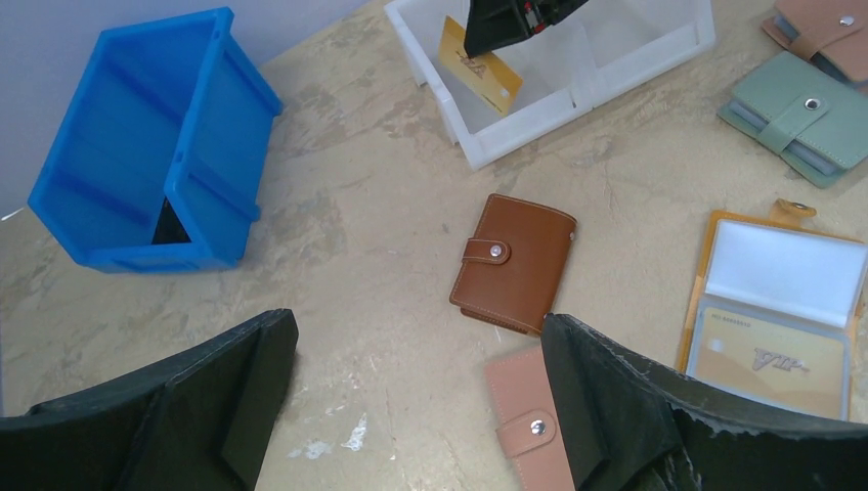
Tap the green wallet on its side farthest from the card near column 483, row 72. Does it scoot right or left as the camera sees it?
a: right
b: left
b

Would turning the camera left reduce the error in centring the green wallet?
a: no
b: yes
a

